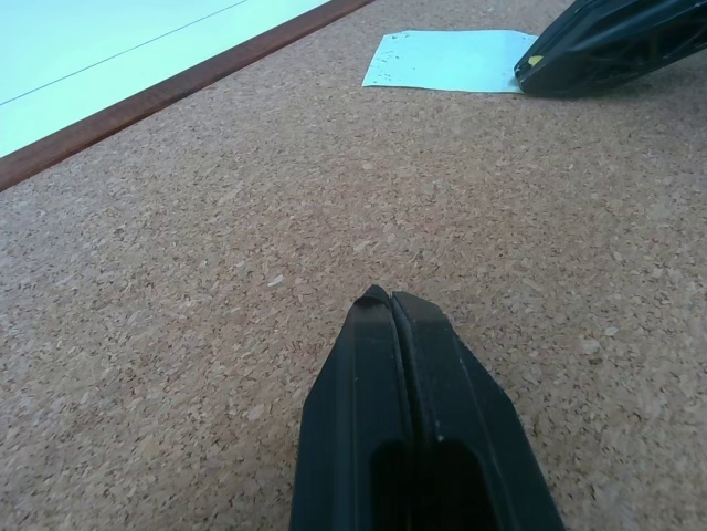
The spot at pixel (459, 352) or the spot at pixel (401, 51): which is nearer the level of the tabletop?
spot at pixel (401, 51)

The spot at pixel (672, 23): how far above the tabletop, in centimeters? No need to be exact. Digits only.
3

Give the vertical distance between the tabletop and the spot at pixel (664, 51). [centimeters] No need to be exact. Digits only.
2

